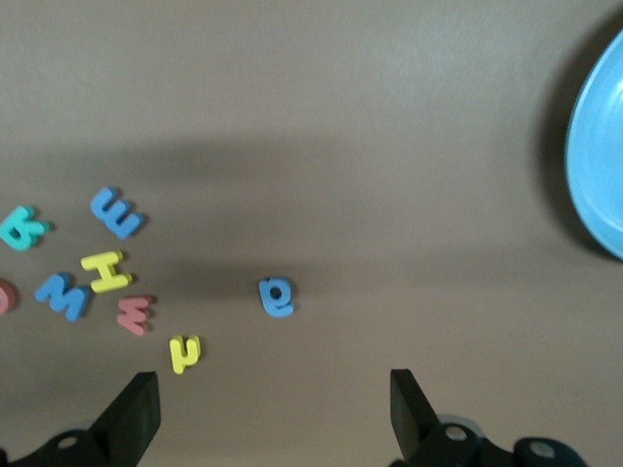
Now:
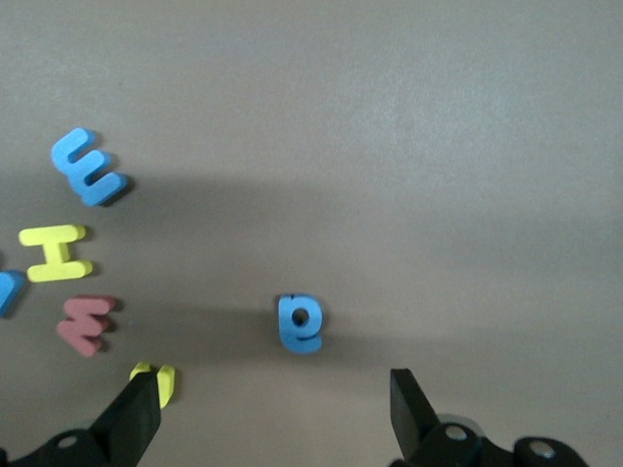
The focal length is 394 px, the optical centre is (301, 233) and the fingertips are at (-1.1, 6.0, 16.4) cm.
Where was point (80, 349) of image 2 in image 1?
[134, 331]
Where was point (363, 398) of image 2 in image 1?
[330, 342]
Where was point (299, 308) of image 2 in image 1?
[274, 287]
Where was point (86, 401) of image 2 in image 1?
[146, 364]
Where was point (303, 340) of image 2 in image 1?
[280, 308]
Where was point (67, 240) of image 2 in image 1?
[112, 262]
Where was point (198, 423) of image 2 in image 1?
[219, 371]
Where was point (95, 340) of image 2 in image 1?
[143, 324]
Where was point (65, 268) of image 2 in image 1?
[114, 280]
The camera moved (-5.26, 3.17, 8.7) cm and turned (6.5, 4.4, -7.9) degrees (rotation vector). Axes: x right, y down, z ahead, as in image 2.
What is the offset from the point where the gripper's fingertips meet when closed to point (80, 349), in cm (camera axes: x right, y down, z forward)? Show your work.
Match in image 1: (134, 331)
Lens distortion: small
Corrected for the turn = (134, 331) rotated by (-6.5, -4.4, 7.9) degrees = (75, 357)
Shift in y = 357 - 349 = 8 px, too small to triangulate
Depth by eye ≈ 22.1 cm
Right of the camera = (x - centre x) · depth / focal length = (80 - 301) · 22.1 / 394 = -12.4 cm
Down from the camera = (y - centre y) · depth / focal length = (349 - 233) · 22.1 / 394 = 6.5 cm
From the fingertips = (right, down, depth) - fingertips = (-12.4, 6.5, 22.1) - (-1.1, 6.0, 16.4) = (-11.3, 0.5, 5.7) cm
Between the fingers? no
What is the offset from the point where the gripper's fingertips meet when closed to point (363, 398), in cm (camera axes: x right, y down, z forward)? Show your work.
Match in image 1: (330, 342)
Lens distortion: small
Corrected for the turn = (330, 342) rotated by (-6.5, -4.4, 7.9) degrees = (281, 393)
Shift in x = 281 - 363 = -82 px
Pixels from centre = 281 - 301 = -20 px
Depth = (focal length · move right - pixels from centre · move ahead) / shift = (394 · (-5.26) - (-20) · 8.7) / (-82) = (-2072.44 - (-174)) / (-82) = -1898.44 / (-82) = 23.2 cm
Right of the camera = (x - centre x) · depth / focal length = (363 - 301) · 23.2 / 394 = 3.7 cm
Down from the camera = (y - centre y) · depth / focal length = (398 - 233) · 23.2 / 394 = 9.7 cm
From the fingertips = (right, down, depth) - fingertips = (3.7, 9.7, 23.2) - (-1.1, 6.0, 16.4) = (4.8, 3.7, 6.8) cm
Between the fingers? no
